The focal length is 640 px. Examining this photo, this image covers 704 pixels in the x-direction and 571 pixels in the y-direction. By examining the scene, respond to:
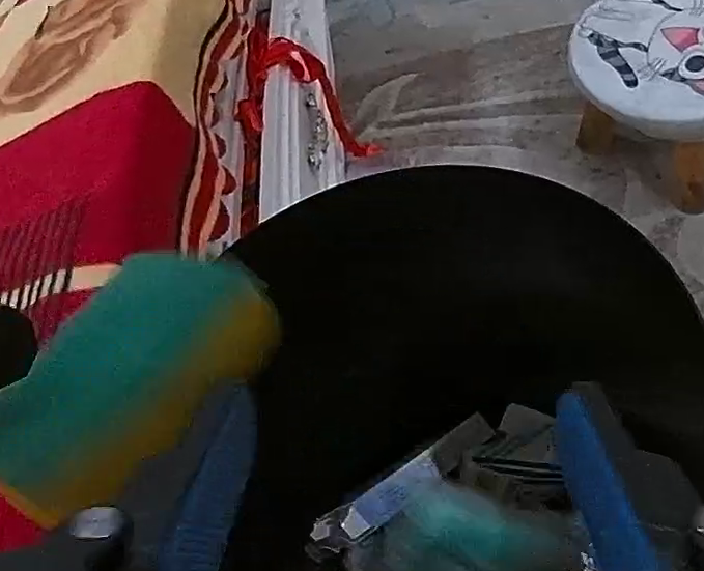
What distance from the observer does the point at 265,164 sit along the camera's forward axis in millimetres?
551

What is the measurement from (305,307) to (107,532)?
0.206m

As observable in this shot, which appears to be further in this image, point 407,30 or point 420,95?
point 407,30

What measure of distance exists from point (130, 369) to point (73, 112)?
246 mm

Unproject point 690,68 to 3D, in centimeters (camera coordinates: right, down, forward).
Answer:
(37.7, -23.8, 61.4)

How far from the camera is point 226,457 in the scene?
100 millimetres

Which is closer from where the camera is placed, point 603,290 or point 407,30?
point 603,290

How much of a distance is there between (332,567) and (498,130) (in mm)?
714

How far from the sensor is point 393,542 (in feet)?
0.978

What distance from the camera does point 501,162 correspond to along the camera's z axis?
856 mm

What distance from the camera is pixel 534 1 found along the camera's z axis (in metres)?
1.028

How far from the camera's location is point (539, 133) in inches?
33.81

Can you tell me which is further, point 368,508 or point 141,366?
point 368,508

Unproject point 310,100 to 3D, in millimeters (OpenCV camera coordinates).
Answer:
(-48, -208, 699)

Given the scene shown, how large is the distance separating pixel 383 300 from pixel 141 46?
0.222 meters

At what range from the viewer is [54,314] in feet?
0.817

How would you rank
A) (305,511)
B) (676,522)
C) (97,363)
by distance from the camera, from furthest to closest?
(305,511) > (97,363) > (676,522)

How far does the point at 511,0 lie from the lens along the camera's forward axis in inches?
41.31

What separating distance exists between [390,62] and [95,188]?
0.860 m

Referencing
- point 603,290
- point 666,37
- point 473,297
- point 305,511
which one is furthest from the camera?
point 666,37

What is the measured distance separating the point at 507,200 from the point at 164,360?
0.452 ft

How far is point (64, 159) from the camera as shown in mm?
317

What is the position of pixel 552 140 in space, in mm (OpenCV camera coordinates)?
(278, -200, 846)
